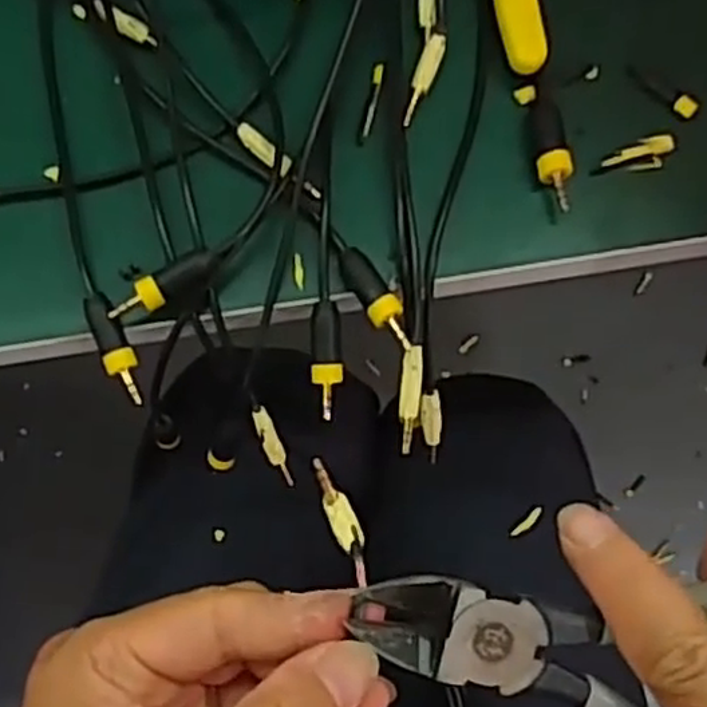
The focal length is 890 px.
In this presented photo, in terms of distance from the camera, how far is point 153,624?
8.46 inches

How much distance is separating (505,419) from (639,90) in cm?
18.6

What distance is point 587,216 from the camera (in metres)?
0.36

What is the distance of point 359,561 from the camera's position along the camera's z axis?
0.23 metres

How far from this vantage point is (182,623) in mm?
216

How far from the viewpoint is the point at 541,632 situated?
0.22 metres

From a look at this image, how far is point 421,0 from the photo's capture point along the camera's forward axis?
37.5 centimetres

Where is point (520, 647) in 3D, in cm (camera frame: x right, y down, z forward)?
(4.1, 7.4, 22.2)

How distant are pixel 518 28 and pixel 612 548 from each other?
0.22m

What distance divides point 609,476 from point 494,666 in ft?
2.97

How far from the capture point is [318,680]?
0.678 ft

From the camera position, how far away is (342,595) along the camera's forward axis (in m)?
0.22

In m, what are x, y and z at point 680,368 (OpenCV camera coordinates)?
(0.379, 0.028, 1.129)

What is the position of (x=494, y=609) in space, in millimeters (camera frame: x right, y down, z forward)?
(34, 64, 222)

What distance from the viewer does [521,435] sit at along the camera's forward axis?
1.646 ft
